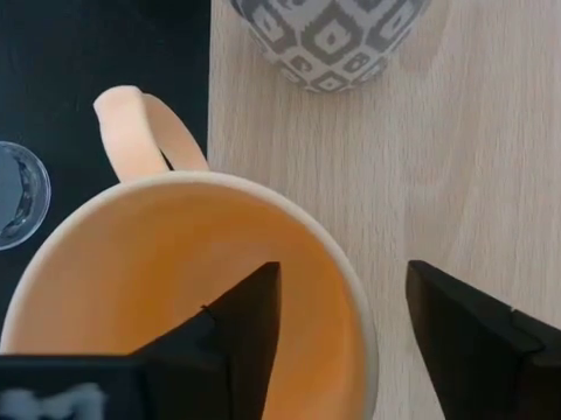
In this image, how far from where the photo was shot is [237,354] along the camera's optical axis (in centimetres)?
6.7

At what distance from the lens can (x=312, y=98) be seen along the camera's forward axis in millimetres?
180

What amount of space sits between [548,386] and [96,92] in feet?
0.764

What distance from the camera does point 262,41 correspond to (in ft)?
0.460

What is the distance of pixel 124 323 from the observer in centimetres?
12.7

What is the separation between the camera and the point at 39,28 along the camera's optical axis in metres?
0.222

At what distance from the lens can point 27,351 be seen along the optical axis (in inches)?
3.70

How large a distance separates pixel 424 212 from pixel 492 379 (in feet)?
0.365

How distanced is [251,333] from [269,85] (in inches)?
5.37

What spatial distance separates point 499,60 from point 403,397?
0.157m

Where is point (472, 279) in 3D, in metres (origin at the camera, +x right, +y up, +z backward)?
(0.085, -0.031, -0.165)

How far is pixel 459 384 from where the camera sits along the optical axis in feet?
0.249

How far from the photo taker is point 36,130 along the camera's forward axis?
0.723 ft

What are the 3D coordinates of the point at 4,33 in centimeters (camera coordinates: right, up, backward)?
(-15.2, 9.8, -22.5)

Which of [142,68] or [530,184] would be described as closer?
[530,184]

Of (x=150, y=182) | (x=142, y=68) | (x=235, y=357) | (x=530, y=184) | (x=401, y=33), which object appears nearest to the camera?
(x=235, y=357)

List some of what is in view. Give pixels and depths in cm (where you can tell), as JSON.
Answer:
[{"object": "orange mug", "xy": [184, 291]}, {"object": "shelf", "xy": [516, 152], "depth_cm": 16.6}]
